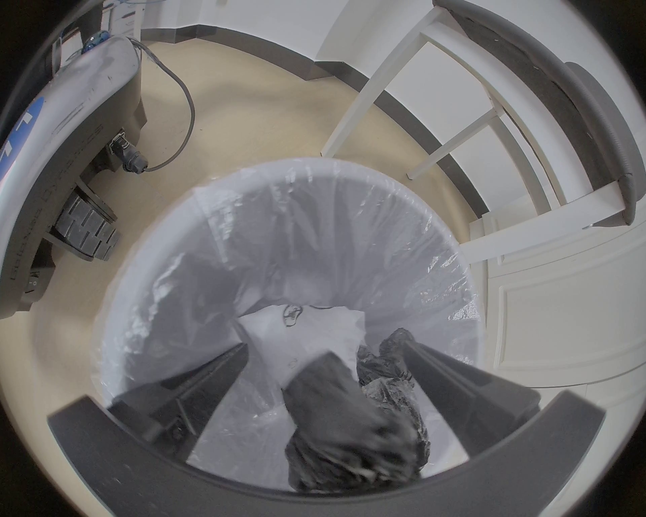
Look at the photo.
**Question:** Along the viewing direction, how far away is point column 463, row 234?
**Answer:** Approximately 0.696 metres

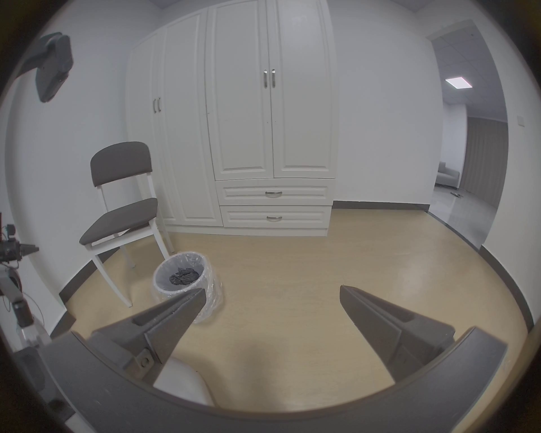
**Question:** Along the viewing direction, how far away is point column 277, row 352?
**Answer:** Approximately 0.415 metres

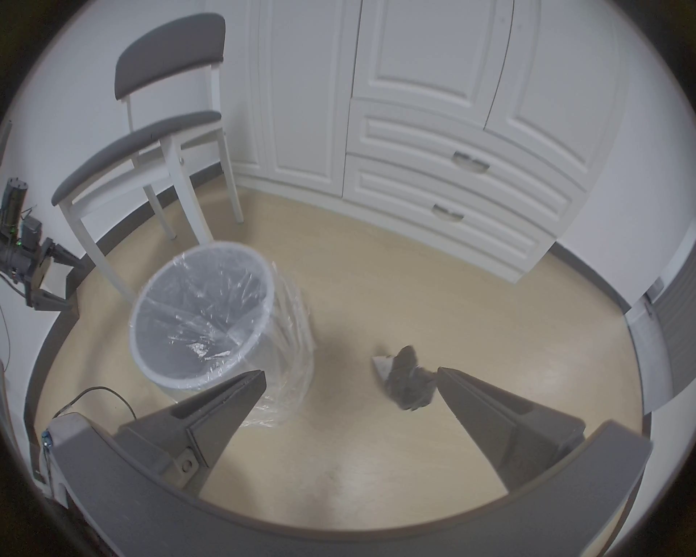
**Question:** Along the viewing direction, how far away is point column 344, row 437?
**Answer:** Approximately 0.301 metres

